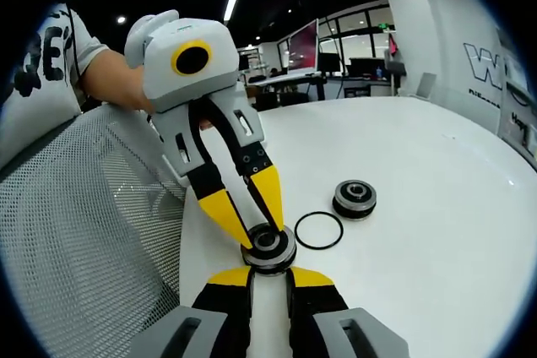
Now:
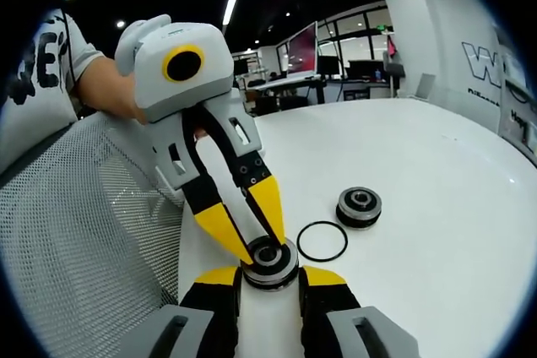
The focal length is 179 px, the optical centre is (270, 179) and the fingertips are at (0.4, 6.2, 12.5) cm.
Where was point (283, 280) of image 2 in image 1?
[280, 265]
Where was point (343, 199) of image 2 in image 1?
[339, 191]
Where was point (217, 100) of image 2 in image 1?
[222, 93]
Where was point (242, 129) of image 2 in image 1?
[246, 121]
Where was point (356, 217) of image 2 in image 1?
[352, 208]
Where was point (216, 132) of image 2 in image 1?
[221, 123]
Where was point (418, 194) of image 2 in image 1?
[413, 189]
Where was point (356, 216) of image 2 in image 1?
[352, 207]
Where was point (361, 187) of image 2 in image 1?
[357, 180]
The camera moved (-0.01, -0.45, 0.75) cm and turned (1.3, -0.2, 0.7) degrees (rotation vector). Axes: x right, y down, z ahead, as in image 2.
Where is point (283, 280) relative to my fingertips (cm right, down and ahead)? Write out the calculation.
Match in image 1: (280, 265)
Lens distortion: too large to triangulate
Estimated depth ≈ 10.4 cm
Right of the camera ≈ 0.9 cm
Down from the camera ≈ 6.6 cm
From the fingertips = (right, down, depth) - fingertips = (0.9, 6.6, 10.4) - (0.4, 6.2, 12.5) = (0.5, 0.4, -2.1) cm
Between the fingers? yes
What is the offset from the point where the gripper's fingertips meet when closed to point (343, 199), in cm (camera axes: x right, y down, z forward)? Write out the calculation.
Match in image 1: (339, 191)
Lens distortion: small
Corrected for the turn = (339, 191) rotated by (-1.3, 0.2, -0.7) degrees = (340, 194)
Shift in y = 194 - 199 = -5 px, too small to triangulate
Estimated depth ≈ 15.2 cm
Right of the camera ≈ 6.6 cm
Down from the camera ≈ 1.9 cm
From the fingertips = (right, down, depth) - fingertips = (6.6, 1.9, 15.2) - (0.4, 6.2, 12.5) = (6.2, -4.3, 2.7) cm
Between the fingers? no
